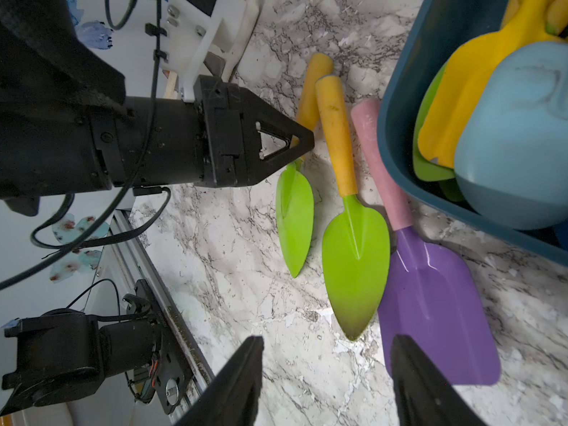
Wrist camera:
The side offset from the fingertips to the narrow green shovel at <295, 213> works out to 0.026 meters left.
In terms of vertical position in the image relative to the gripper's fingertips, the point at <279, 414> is further down.
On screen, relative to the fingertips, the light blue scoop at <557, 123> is higher.
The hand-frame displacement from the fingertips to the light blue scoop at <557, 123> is 0.115 meters right, 0.072 meters up and 0.063 meters forward.
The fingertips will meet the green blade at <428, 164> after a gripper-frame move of 0.068 meters right, 0.045 meters up and 0.092 meters forward.
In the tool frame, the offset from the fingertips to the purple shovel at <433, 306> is 0.081 meters right, 0.046 meters down and 0.067 meters forward.
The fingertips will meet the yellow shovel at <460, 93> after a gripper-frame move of 0.088 meters right, 0.083 meters up and 0.110 meters forward.
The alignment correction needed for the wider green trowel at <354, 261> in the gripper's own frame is 0.029 meters right and 0.044 meters down.
